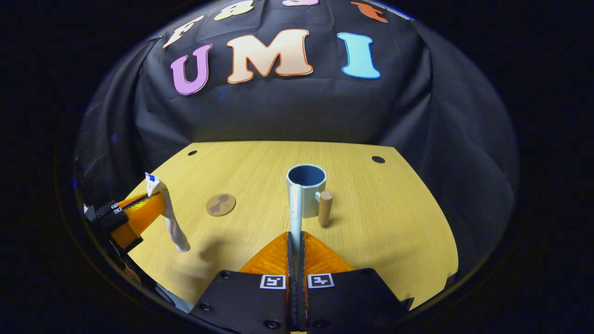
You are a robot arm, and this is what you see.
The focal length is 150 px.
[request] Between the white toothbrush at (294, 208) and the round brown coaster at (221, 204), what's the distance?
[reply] ~286 mm.
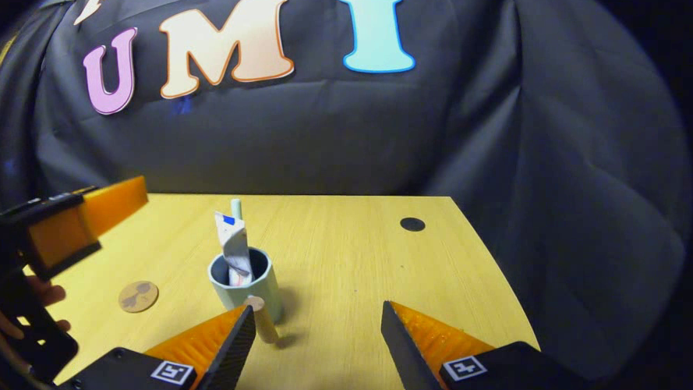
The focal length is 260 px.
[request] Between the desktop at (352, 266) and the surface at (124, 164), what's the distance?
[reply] ~740 mm.
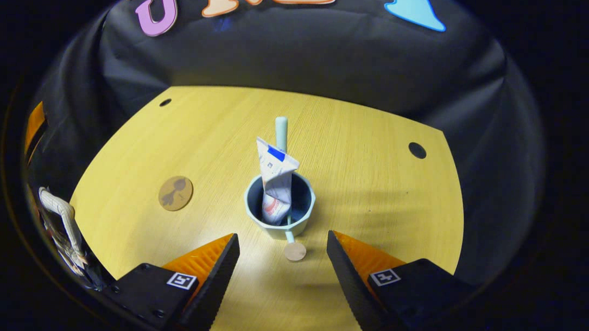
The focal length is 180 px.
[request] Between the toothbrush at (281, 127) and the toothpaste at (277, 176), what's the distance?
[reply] ~59 mm.
